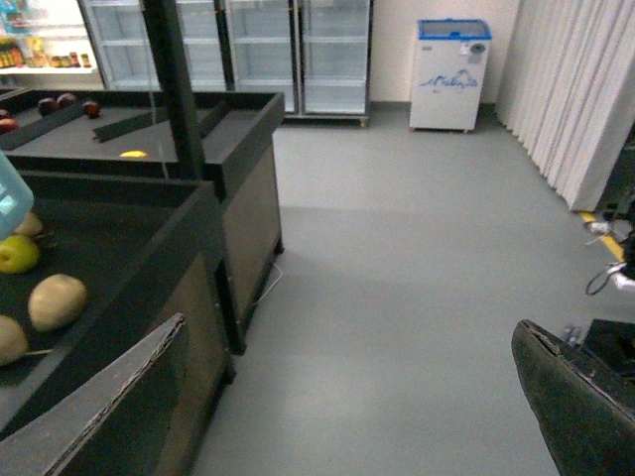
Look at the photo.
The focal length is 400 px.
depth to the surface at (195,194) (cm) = 86.3
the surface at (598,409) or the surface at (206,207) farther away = surface at (206,207)
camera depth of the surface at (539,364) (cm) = 8.9
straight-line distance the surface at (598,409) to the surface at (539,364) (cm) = 1.7
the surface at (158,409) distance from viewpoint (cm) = 8.4
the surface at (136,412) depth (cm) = 7.5
